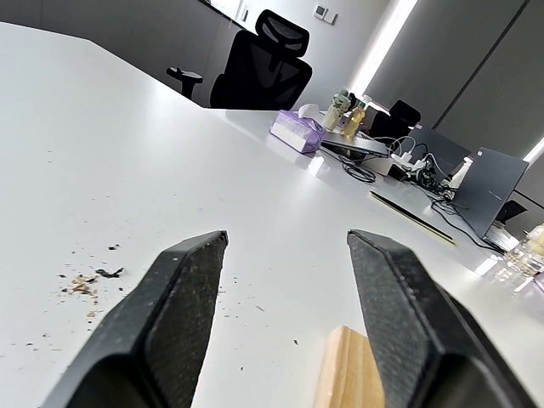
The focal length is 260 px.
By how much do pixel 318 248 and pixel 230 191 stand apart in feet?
0.39

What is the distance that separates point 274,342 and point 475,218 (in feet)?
2.99

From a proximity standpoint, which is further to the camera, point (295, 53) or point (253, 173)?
point (295, 53)

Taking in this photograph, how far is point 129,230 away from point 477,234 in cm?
92.8

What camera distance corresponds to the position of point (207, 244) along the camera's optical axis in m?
0.09

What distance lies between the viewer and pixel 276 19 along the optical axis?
4.681ft

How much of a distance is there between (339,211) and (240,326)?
0.941 feet

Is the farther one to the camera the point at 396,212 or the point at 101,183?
the point at 396,212

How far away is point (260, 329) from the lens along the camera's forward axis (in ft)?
0.55

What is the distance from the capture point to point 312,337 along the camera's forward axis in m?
0.18

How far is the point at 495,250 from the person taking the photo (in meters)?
0.72

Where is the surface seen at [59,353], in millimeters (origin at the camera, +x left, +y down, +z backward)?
(95, 57, -110)

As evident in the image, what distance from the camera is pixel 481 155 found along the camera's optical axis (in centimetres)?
91.8

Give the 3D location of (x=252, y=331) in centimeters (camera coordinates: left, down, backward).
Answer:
(1.8, 7.0, -16.3)

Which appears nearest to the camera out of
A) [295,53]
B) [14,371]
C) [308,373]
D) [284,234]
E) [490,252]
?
[14,371]

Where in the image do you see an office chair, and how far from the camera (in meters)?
(259,64), 1.525 meters

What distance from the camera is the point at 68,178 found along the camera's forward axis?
0.20 metres

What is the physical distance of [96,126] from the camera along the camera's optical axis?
27.2 centimetres
